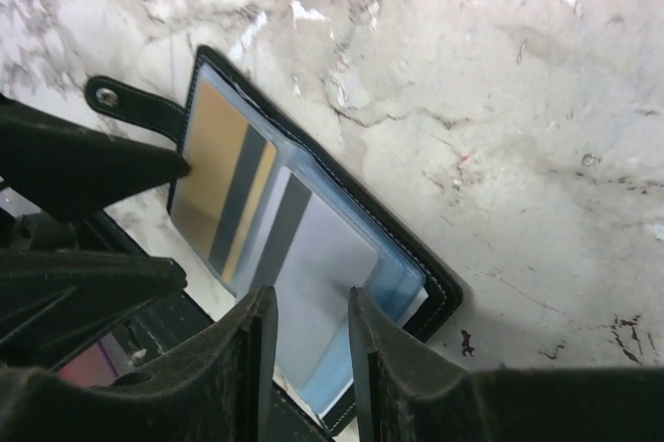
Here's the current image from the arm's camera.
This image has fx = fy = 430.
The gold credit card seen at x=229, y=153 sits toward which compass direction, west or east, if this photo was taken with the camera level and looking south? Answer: East.
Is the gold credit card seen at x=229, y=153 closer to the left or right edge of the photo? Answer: Left.
